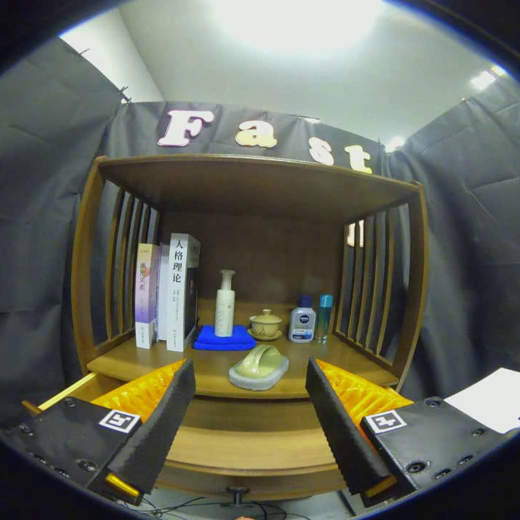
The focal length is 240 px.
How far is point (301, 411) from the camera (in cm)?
37.3
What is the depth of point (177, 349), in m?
0.424
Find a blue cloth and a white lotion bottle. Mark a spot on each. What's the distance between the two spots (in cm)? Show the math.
Blue cloth: at (239, 341), depth: about 47.9 cm
White lotion bottle: at (226, 295), depth: about 52.7 cm
Gap across the image: about 11.4 cm
Depth gap = 52.7 - 47.9 = 4.8 cm
Straight-line distance = sqrt(gap across the image^2 + depth gap^2) = sqrt(11.4^2 + 4.8^2) = 12.4 cm
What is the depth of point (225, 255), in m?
0.625
